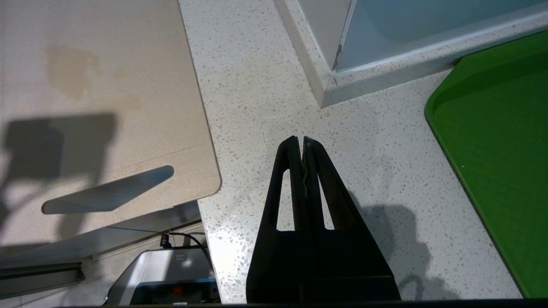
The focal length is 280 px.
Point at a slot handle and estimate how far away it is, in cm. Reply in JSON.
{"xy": [106, 190], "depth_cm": 32.0}
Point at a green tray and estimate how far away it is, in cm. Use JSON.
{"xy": [496, 141], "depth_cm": 32.3}
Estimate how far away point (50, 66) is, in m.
0.383
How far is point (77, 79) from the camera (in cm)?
37.5
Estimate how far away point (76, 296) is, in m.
1.034
